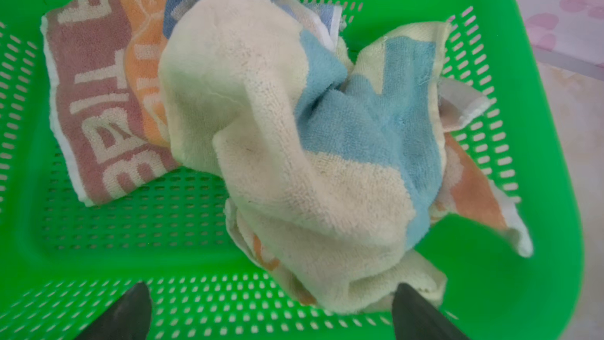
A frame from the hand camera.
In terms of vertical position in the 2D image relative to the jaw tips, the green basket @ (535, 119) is further up.
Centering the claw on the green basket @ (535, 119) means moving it 15 centimeters to the right and 4 centimeters up.
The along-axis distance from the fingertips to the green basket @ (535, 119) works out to 8 centimeters.
